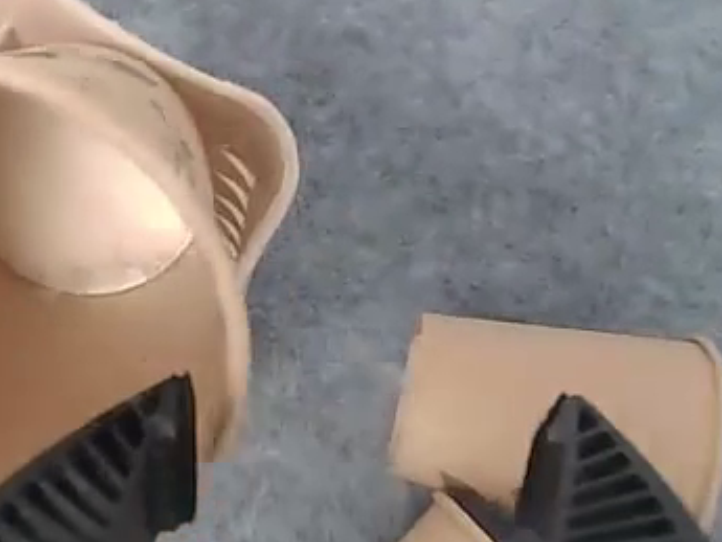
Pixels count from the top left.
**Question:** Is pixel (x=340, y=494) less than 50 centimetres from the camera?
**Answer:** Yes.

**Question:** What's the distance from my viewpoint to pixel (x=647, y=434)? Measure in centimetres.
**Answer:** 27.4 centimetres.

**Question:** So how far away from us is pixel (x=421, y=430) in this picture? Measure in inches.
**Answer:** 11.2 inches.

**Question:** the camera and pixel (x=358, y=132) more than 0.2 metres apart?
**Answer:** Yes.

